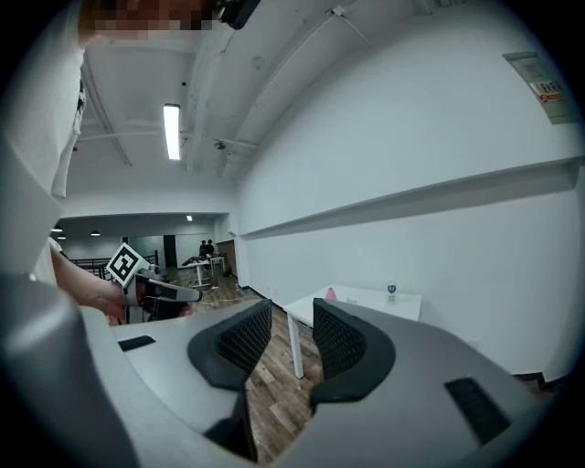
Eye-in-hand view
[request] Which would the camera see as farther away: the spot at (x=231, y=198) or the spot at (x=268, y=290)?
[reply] spot at (x=231, y=198)
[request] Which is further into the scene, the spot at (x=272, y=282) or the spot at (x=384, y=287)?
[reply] spot at (x=272, y=282)
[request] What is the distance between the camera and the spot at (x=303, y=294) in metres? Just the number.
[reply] 1.79
